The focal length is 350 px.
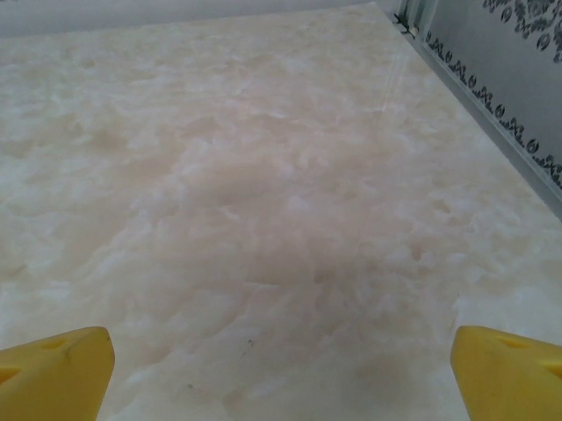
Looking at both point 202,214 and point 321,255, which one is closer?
point 321,255

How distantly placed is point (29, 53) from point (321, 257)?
1.363 feet

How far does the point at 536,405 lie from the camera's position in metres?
0.065

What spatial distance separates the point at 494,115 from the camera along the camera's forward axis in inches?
15.42

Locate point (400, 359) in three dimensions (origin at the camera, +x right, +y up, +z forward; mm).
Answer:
(67, -82, 193)

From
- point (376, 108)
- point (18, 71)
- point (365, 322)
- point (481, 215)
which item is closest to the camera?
point (365, 322)

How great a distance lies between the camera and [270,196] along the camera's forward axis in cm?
26.5

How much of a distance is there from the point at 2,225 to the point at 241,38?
318mm

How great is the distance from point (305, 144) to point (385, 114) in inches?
3.48

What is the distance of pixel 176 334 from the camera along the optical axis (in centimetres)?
20.1

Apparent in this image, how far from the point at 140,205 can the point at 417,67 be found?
322 millimetres

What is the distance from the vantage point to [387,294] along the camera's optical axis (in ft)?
0.711

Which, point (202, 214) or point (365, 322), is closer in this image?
point (365, 322)

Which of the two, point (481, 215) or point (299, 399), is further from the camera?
point (481, 215)

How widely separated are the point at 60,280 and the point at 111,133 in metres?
0.145

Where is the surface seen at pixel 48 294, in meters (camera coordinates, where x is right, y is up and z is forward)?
(-0.147, -0.051, 0.216)

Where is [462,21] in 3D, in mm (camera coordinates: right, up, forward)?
(223, 238, 421)

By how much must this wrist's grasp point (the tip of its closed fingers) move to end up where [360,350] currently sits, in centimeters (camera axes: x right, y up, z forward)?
(4.5, -4.2, 10.3)

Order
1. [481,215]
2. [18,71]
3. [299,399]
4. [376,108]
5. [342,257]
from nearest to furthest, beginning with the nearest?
1. [299,399]
2. [342,257]
3. [481,215]
4. [376,108]
5. [18,71]

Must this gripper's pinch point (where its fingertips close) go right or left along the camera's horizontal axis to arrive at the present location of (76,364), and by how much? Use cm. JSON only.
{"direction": "left", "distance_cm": 4.8}

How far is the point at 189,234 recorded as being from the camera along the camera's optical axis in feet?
0.799

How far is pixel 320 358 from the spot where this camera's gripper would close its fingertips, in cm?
11.2

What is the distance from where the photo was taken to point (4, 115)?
1.066 feet

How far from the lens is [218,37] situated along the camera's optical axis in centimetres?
41.6

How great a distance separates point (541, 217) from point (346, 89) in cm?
20.6

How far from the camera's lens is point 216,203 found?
261 mm

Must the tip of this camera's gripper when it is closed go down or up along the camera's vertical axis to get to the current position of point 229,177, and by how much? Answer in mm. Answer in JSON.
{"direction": "up", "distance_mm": 65}
